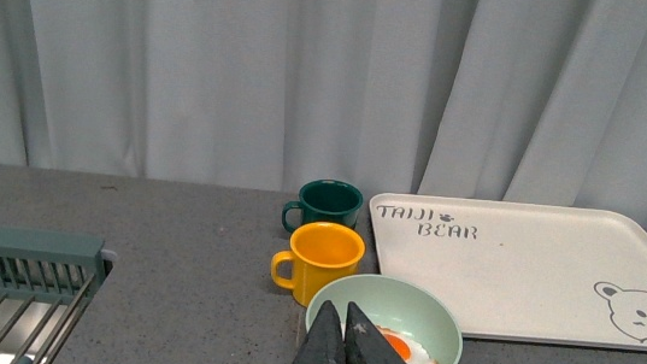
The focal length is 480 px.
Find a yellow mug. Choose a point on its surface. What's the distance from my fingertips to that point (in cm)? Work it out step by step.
Where the fingertips would meet: at (337, 317), depth ~ 10.2 cm
Yellow mug: at (328, 250), depth ~ 52.5 cm
Ahead = object depth - fingertip depth = 52.5 - 10.2 = 42.3 cm
Right of the fingertips ~ 3.3 cm
Down from the fingertips ~ 0.3 cm
Straight-line distance = sqrt(ahead**2 + right**2 + down**2) = sqrt(42.3**2 + 3.3**2 + 0.3**2) = 42.4 cm
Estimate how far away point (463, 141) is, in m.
0.644
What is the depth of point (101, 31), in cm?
62.0
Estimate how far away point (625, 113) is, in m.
0.610
